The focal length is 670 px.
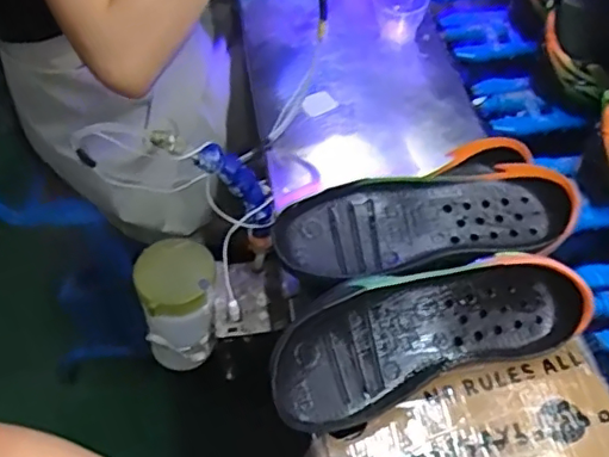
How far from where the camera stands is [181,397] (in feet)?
4.530

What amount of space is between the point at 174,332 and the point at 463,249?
276 millimetres

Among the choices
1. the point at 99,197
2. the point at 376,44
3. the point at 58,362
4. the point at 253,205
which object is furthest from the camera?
the point at 58,362

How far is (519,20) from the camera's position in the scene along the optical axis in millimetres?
890

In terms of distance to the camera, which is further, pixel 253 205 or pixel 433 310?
pixel 253 205

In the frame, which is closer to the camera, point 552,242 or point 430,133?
point 552,242

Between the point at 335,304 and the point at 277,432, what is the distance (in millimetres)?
1003

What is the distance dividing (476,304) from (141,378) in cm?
96.6

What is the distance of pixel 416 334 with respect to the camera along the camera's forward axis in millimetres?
525

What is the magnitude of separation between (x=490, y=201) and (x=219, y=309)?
0.273 metres

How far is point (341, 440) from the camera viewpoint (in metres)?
0.510

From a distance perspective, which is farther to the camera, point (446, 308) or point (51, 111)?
point (51, 111)

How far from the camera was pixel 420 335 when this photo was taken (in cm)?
52.5

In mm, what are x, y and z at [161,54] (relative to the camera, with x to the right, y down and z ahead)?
(-136, -165, 629)

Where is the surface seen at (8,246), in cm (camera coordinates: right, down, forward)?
(-63.8, 3.9, 142.7)

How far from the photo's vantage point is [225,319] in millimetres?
640

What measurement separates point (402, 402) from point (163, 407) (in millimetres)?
950

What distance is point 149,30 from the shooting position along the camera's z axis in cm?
60.2

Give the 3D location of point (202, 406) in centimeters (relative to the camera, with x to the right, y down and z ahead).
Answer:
(-21.2, 36.7, 137.6)

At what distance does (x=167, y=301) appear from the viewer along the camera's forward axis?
59.8 centimetres

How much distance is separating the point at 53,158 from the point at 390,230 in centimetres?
52.6

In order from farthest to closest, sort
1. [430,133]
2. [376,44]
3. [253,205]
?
[376,44] > [430,133] > [253,205]

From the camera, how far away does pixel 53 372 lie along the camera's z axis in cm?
132.3
